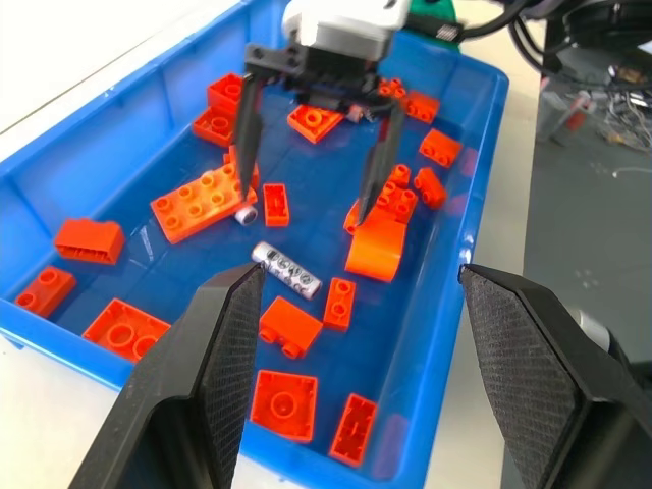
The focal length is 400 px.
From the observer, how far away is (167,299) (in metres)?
0.224

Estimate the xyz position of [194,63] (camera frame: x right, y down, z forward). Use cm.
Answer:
(-9.3, -13.2, 28.6)

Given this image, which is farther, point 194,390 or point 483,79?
point 483,79

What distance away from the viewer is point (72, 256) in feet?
0.737

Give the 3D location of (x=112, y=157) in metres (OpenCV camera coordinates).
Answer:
(-0.130, -0.056, 0.245)

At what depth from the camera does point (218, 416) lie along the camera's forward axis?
0.066m

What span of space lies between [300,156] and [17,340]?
0.214 meters

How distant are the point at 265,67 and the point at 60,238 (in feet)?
0.478

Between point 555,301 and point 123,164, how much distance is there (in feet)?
0.844

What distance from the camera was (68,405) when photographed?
0.187m

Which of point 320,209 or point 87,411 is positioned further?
point 320,209

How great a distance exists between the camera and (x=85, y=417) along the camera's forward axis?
0.610ft

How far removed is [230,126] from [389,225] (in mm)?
146

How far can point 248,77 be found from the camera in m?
0.229

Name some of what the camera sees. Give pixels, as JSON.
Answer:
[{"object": "blue bin", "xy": [480, 123]}]

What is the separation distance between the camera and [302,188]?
289mm

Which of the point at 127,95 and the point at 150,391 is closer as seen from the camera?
the point at 150,391

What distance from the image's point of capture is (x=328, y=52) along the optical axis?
0.205 meters
